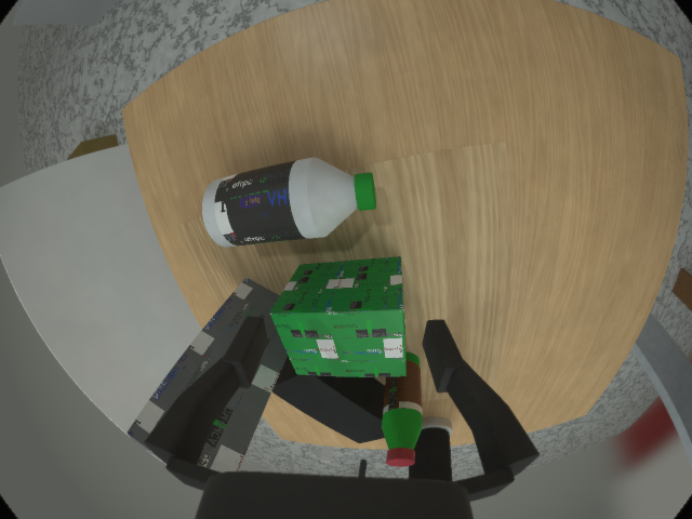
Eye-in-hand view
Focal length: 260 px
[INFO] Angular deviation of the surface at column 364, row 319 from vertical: 90 deg
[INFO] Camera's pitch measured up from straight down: 29 deg
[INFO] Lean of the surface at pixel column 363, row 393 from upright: 0 deg
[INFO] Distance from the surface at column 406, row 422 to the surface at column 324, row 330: 14 centimeters
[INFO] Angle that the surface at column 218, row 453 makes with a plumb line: 0 deg
